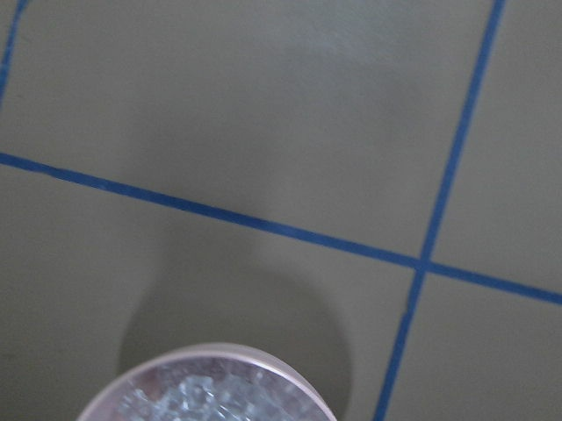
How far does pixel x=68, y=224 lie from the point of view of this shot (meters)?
about 0.361 meters
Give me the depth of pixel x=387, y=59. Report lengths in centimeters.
about 35.2 centimeters
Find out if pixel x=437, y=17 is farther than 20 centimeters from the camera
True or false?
true
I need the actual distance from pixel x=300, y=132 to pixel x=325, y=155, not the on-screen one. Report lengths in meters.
about 0.030 meters
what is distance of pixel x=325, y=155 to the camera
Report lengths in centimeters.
about 35.6 centimeters
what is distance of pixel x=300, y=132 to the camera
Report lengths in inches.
about 14.0 inches
